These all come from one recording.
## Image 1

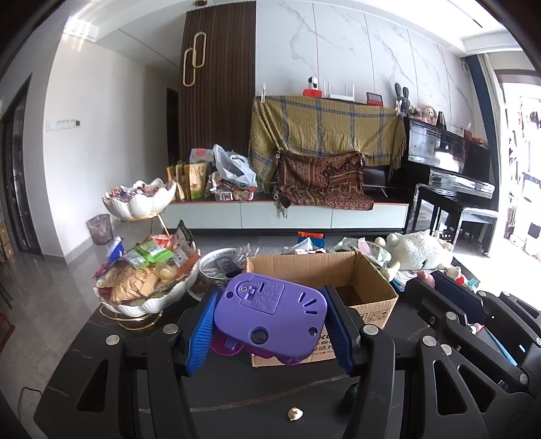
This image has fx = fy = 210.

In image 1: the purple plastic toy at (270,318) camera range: 9 cm
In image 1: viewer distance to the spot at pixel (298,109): 134 cm
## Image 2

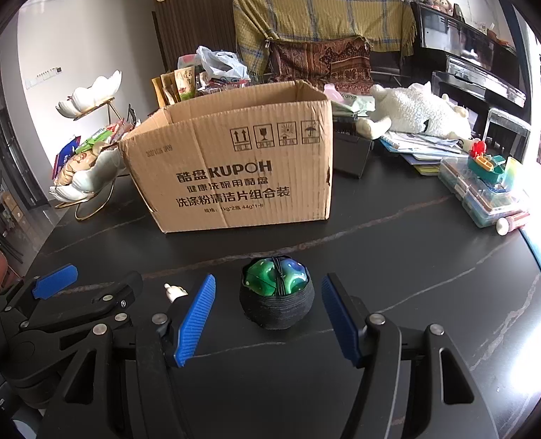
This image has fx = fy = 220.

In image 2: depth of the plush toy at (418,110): 32 cm
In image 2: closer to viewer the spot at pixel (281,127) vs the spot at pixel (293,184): the spot at pixel (281,127)
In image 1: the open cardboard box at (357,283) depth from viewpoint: 39 cm
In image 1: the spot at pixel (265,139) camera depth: 142 cm
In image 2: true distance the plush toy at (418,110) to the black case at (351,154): 20 cm
